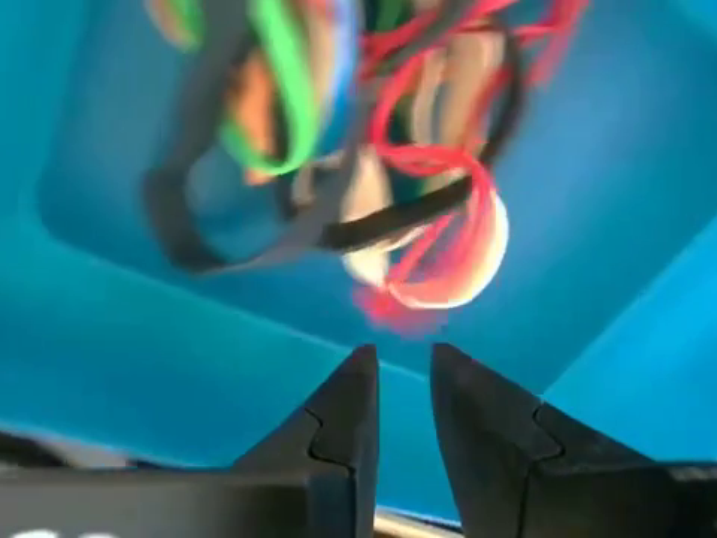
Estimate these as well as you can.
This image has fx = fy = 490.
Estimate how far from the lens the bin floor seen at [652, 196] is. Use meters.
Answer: 0.188 m
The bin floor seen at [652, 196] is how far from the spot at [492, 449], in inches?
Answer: 6.4 in
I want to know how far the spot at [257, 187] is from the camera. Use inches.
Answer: 6.4 in
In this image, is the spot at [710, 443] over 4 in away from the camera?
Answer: Yes
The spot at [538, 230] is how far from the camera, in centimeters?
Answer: 19.0 cm
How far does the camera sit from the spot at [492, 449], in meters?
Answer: 0.070 m
